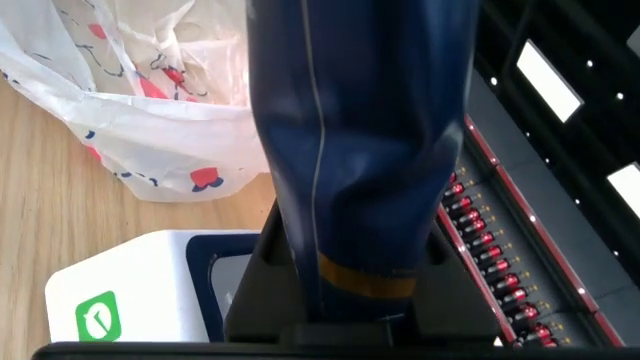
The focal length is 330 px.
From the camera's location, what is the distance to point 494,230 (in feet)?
7.162

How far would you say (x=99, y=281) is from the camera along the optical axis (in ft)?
0.388

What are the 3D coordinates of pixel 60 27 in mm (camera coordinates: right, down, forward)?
(-157, -94, 197)

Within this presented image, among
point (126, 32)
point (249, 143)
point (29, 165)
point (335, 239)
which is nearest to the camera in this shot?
point (335, 239)

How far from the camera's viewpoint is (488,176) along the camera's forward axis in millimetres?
2282

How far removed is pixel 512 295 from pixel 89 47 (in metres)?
2.446

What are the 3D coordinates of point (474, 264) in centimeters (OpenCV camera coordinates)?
(102.2, 54.6, 212.8)

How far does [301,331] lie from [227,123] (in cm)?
14.2

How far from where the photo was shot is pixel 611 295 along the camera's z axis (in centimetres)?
201.0

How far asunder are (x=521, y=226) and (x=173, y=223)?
8.066 ft

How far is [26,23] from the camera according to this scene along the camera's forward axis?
171mm

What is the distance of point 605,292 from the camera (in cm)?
201.7

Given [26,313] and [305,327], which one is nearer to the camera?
[305,327]

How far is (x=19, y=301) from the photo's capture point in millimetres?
124

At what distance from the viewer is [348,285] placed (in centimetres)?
6.1

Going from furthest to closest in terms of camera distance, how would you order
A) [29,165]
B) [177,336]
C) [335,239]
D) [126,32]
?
[126,32], [29,165], [177,336], [335,239]

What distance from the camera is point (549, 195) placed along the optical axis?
2.237m

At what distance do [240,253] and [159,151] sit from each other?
0.067 meters

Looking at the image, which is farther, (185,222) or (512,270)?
(512,270)

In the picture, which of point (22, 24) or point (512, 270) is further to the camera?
point (512, 270)

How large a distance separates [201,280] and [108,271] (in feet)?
0.108

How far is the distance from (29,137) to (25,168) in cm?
1.8

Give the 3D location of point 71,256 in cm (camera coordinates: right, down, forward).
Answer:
(-11.4, 3.5, 15.0)
